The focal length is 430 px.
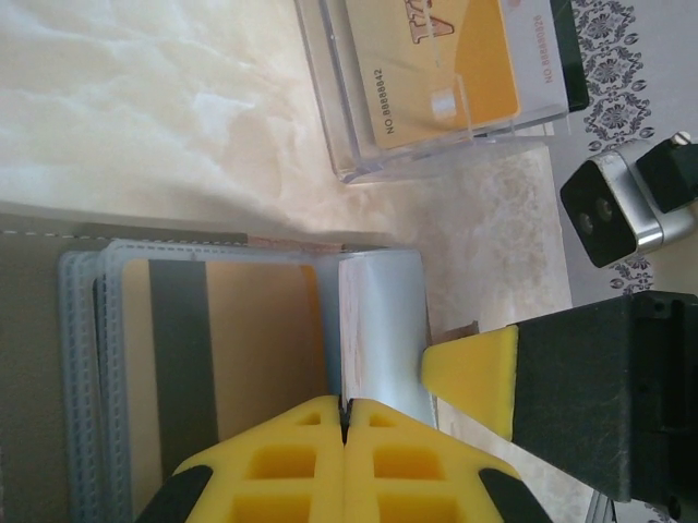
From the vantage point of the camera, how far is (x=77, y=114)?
87 millimetres

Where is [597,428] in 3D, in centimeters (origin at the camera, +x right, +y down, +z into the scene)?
(7.5, 4.8, 12.4)

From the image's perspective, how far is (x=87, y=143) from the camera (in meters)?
0.088

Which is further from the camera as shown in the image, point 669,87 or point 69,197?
point 669,87

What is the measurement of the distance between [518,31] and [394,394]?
14.7 cm

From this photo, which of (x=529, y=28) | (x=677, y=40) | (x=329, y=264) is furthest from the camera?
(x=677, y=40)

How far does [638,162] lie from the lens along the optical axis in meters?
0.157

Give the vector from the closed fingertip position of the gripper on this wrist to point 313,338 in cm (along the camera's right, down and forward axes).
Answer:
(-0.9, -1.3, 3.1)

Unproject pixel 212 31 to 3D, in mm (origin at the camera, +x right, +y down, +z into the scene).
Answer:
(-36, -66, 119)

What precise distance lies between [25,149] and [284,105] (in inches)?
3.10

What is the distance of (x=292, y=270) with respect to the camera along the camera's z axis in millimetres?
123

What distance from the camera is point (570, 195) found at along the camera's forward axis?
0.191 meters

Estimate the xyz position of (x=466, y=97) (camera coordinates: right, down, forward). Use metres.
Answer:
(0.046, -0.062, 0.158)

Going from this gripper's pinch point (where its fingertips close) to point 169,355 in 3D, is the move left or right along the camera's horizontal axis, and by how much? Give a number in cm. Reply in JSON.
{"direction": "left", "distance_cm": 3.7}

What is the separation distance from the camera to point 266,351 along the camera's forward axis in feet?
0.360

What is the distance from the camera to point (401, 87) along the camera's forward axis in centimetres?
16.4

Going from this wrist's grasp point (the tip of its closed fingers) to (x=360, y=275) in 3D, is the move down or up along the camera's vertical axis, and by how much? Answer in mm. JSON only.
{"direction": "up", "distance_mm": 31}

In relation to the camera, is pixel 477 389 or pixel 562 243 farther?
pixel 562 243

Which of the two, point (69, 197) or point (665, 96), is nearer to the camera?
point (69, 197)

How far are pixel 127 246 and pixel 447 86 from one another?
127mm

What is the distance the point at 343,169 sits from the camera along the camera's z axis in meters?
0.161

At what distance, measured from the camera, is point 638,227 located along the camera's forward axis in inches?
6.17

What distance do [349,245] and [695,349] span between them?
0.112 m

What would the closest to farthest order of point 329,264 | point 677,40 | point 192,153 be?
1. point 192,153
2. point 329,264
3. point 677,40

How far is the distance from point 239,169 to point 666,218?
0.492 feet

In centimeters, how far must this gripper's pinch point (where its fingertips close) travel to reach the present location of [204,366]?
3.4

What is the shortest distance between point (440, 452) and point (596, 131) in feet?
1.971
